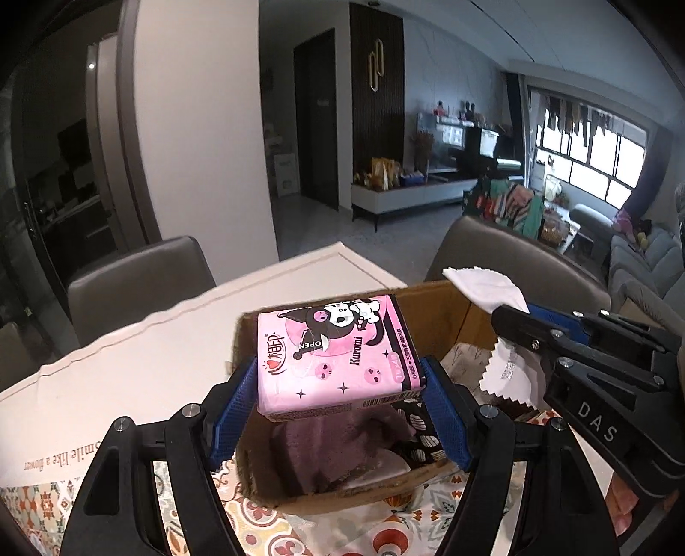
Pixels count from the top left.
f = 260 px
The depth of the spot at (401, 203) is 2.341 m.
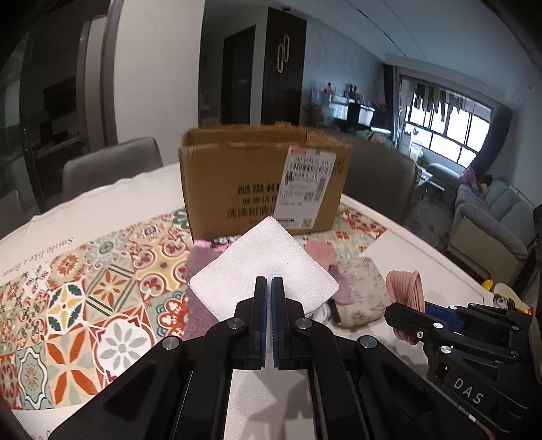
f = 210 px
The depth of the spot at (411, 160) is 0.413 m.
